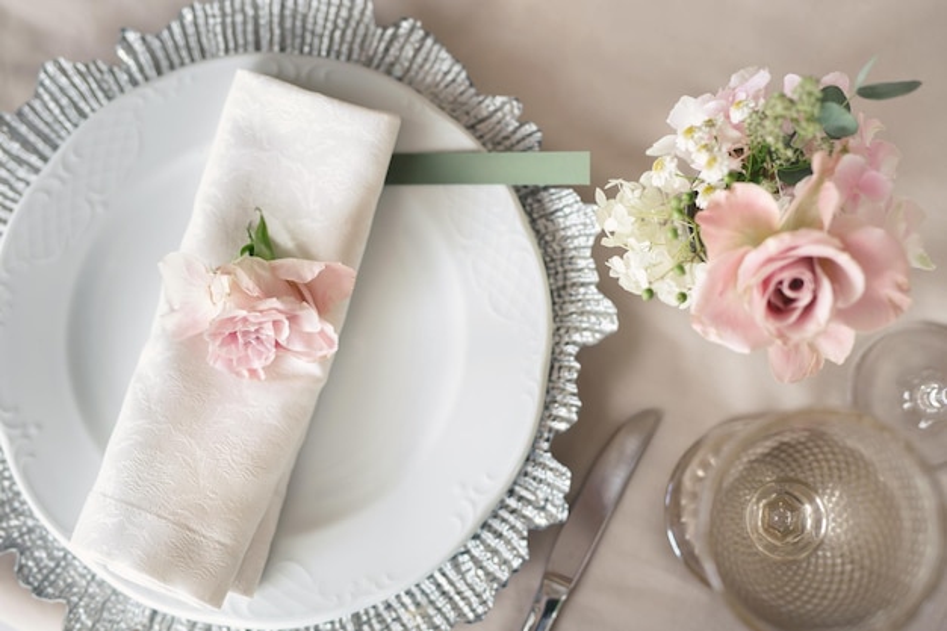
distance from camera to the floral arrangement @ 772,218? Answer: 0.480 metres from the camera.
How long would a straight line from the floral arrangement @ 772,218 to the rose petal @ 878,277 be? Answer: About 0.045 metres apart.
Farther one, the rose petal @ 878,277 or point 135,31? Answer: Farther: point 135,31
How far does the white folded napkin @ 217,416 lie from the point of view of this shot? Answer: 0.658 metres or so.
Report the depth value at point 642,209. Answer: About 0.562 metres.
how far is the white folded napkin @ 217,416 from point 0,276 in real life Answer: Around 0.155 metres.
